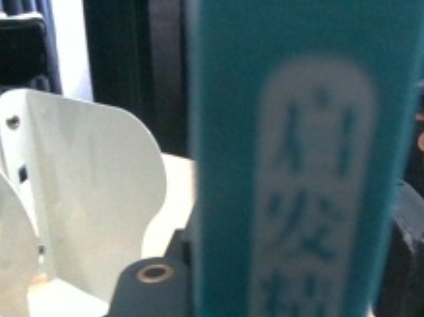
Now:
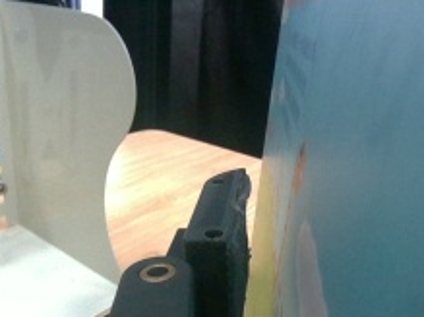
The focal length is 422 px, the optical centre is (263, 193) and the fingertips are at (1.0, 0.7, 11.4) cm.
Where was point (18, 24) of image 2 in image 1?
[43, 107]
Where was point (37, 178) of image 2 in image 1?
[70, 237]
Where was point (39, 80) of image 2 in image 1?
[64, 149]
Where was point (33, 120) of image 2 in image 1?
[62, 184]
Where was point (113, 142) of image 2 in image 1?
[143, 202]
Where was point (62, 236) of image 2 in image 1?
[101, 287]
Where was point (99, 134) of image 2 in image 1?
[123, 190]
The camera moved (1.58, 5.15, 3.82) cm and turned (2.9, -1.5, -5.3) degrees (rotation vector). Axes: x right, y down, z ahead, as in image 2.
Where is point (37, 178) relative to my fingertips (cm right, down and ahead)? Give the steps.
Same point in image 1: (70, 237)
Lens distortion: small
Without the rotation = (70, 237) rotated by (-2.9, 1.5, 5.3) degrees = (78, 241)
Disparity in y = 241 − 178 = 63 px
Pixels from centre = 241 − 193 = 48 px
Depth = (focal length × move down − pixels from centre × move ahead) ÷ disparity = (422 × 5.15 − 48 × 3.82) ÷ 63 = (2173.3 − 183.36) ÷ 63 = 1989.94 ÷ 63 = 31.6 cm
Right of the camera = (x − centre x) × depth ÷ focal length = (37 − 263) × 31.6 ÷ 422 = -16.9 cm
Down from the camera = (y − centre y) × depth ÷ focal length = (178 − 193) × 31.6 ÷ 422 = -1.1 cm
From the fingertips = (right, down, depth) − fingertips = (-16.9, -1.1, 31.6) − (1.0, 0.7, 11.4) = (-17.9, -1.8, 20.2) cm
Would the fingertips close on that exact spot? no
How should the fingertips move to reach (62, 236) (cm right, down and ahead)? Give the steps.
Same point in image 1: (101, 287)
Lens distortion: small
Without the rotation = (101, 287) rotated by (-2.9, 1.5, 5.3) degrees = (103, 294)
Disparity in y = 294 − 236 = 58 px
Pixels from centre = 294 − 193 = 101 px
Depth = (focal length × move down − pixels from centre × move ahead) ÷ disparity = (422 × 5.15 − 101 × 3.82) ÷ 58 = (2173.3 − 385.82) ÷ 58 = 1787.48 ÷ 58 = 30.8 cm
Right of the camera = (x − centre x) × depth ÷ focal length = (62 − 263) × 30.8 ÷ 422 = -14.7 cm
Down from the camera = (y − centre y) × depth ÷ focal length = (236 − 193) × 30.8 ÷ 422 = 3.1 cm
From the fingertips = (right, down, depth) − fingertips = (-14.7, 3.1, 30.8) − (1.0, 0.7, 11.4) = (-15.7, 2.4, 19.4) cm
Would the fingertips close on that exact spot? no
